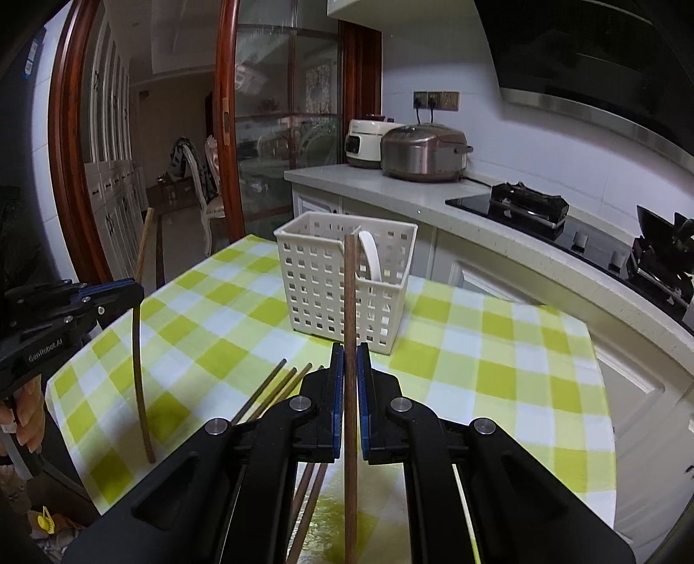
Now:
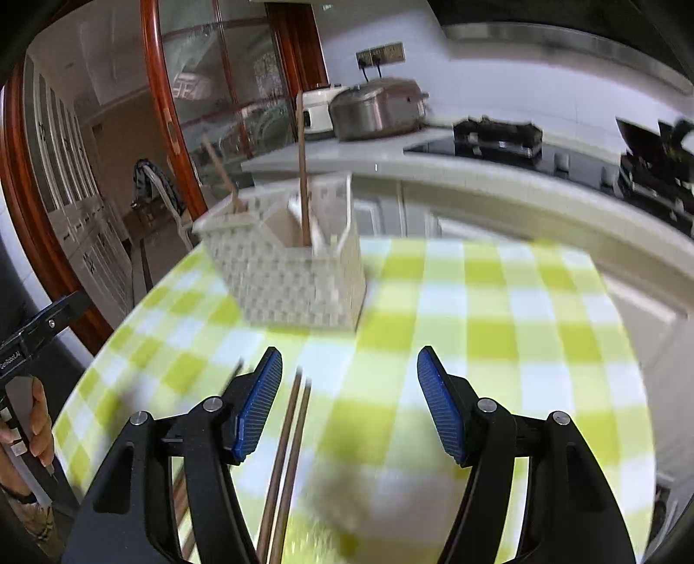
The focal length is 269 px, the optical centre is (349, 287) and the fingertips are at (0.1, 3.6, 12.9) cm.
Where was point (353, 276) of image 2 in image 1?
[399, 308]
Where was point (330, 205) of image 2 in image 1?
[393, 245]
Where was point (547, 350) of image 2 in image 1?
[539, 397]
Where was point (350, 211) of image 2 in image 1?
[411, 255]
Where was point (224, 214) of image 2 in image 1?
[299, 227]
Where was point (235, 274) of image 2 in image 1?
[298, 283]
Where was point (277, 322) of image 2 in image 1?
[322, 332]
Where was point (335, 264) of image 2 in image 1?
[395, 296]
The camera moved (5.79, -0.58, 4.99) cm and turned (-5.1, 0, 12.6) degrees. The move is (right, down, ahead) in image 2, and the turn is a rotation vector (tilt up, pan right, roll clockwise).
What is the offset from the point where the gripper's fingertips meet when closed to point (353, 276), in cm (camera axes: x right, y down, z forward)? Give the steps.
Same point in image 1: (399, 308)
Lens distortion: small
Corrected for the turn = (399, 308) rotated by (5.1, 0, -12.6) degrees = (400, 273)
Disparity in x = 400 - 353 = 47 px
Pixels from centre = 400 - 349 = 51 px
Depth = (focal length · move right - pixels from centre · move ahead) / disparity = (269 · 5.79 - 51 · 4.99) / 47 = (1557.51 - 254.49) / 47 = 1303.02 / 47 = 27.7 cm
Right of the camera = (x - centre x) · depth / focal length = (353 - 349) · 27.7 / 269 = 0.4 cm
Down from the camera = (y - centre y) · depth / focal length = (276 - 287) · 27.7 / 269 = -1.1 cm
Offset = (right, down, depth) - fingertips = (0.4, -1.1, 27.7) - (0.1, 3.6, 12.9) = (0.3, -4.7, 14.8) cm
Between the fingers? no
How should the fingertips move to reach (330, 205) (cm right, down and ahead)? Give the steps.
Same point in image 1: (393, 245)
Lens distortion: small
Corrected for the turn = (393, 245) rotated by (5.1, 0, -12.6) degrees = (381, 211)
Disparity in x = 381 - 330 = 51 px
Pixels from centre = 381 - 349 = 32 px
Depth = (focal length · move right - pixels from centre · move ahead) / disparity = (269 · 5.79 - 32 · 4.99) / 51 = (1557.51 - 159.68) / 51 = 1397.83 / 51 = 27.4 cm
Right of the camera ≈ -1.9 cm
Down from the camera ≈ -8.6 cm
Offset = (right, down, depth) - fingertips = (-1.9, -8.6, 27.4) - (0.1, 3.6, 12.9) = (-2.0, -12.2, 14.5) cm
Between the fingers? no
